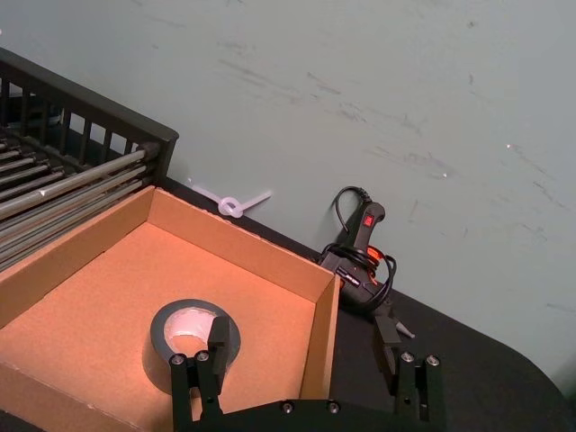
| camera depth of the roll at (188,346) | 24 cm |
| the spot at pixel (451,351) to the roll at (188,346) dist | 27 cm |
| which nearer the spot at pixel (400,155) vs the spot at pixel (110,350) | the spot at pixel (110,350) |
